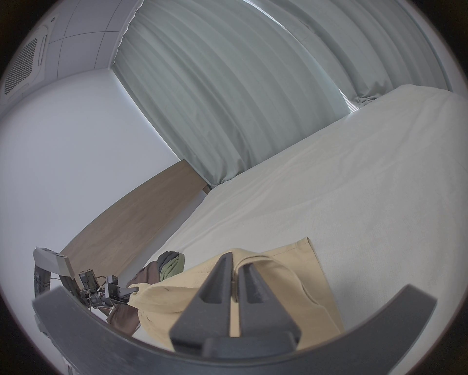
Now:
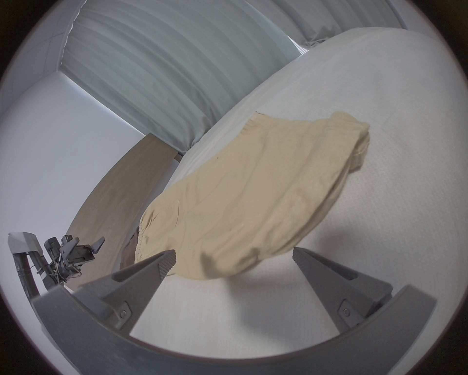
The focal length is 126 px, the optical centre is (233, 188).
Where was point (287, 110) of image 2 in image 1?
[334, 252]
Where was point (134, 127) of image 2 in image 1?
[170, 149]
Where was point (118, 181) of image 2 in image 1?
[143, 200]
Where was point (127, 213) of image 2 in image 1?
[142, 235]
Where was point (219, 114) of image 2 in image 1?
[255, 160]
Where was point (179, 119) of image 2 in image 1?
[215, 154]
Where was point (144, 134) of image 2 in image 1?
[179, 158]
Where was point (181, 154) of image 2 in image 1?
[210, 187]
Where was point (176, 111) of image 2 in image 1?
[213, 147]
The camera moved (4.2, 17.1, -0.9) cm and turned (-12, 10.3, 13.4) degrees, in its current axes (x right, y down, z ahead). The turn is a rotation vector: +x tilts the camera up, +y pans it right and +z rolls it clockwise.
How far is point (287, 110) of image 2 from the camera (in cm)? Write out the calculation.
Same point in image 1: (334, 252)
Lens distortion: too large to triangulate
Estimated depth ≈ 20.1 cm
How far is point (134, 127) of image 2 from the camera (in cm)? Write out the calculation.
Same point in image 1: (170, 149)
Lens distortion: too large to triangulate
Estimated depth ≈ 109.1 cm
